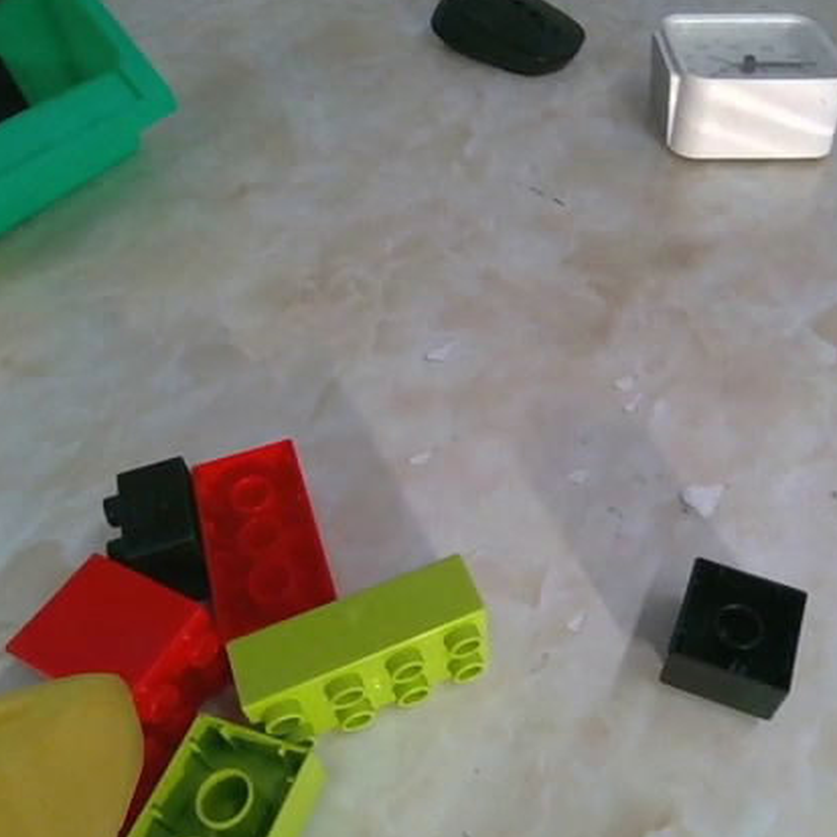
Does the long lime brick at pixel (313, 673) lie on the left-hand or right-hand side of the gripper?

left

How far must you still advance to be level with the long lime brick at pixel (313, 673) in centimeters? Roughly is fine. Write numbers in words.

eight centimetres

